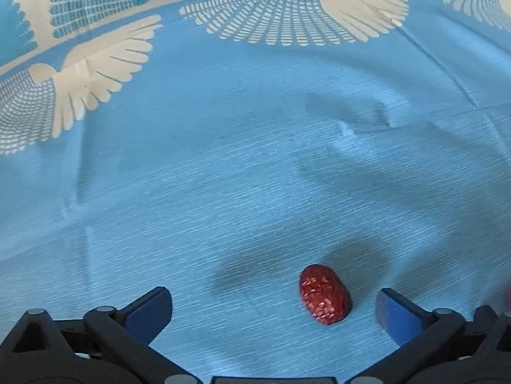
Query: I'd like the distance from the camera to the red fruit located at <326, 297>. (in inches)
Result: 5.8 in.
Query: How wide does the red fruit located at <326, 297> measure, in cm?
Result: 2.1 cm.
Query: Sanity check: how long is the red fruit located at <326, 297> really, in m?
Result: 0.031 m.
